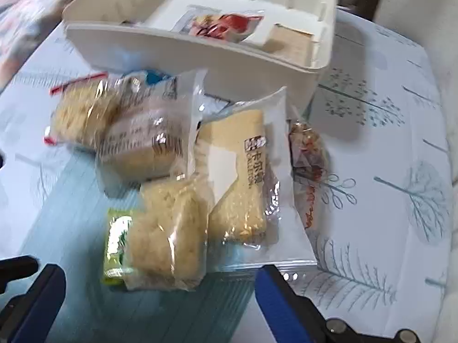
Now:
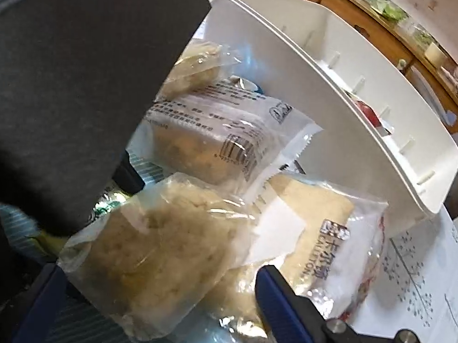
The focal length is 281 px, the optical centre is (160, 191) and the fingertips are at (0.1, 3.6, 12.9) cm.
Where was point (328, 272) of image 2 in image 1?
[267, 170]
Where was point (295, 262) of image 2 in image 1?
[242, 182]
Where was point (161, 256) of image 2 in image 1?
[168, 241]
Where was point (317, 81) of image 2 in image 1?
[177, 41]
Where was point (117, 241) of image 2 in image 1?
[144, 250]
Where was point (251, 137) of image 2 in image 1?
[165, 128]
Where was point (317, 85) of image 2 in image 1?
[180, 43]
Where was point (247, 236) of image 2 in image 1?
[205, 187]
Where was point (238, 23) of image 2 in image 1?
[97, 36]
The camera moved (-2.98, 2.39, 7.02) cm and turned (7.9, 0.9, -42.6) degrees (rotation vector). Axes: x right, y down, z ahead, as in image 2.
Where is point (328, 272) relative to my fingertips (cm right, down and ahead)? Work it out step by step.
Same point in image 1: (267, 170)
Lens distortion: too large to triangulate
Depth ≈ 11.2 cm
Right of the camera ≈ 7.9 cm
Down from the camera ≈ 3.8 cm
Offset = (right, down, depth) - fingertips = (7.9, 3.8, 11.2) - (0.1, 3.6, 12.9) = (7.8, 0.2, -1.7) cm
Is that point where the fingertips would close? no
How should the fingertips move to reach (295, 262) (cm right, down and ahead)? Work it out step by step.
Same point in image 1: (242, 182)
Lens distortion: too large to triangulate
Depth ≈ 12.1 cm
Right of the camera ≈ 6.5 cm
Down from the camera ≈ 3.4 cm
Offset = (right, down, depth) - fingertips = (6.5, 3.4, 12.1) - (0.1, 3.6, 12.9) = (6.4, -0.2, -0.8) cm
Is that point where the fingertips would close? no
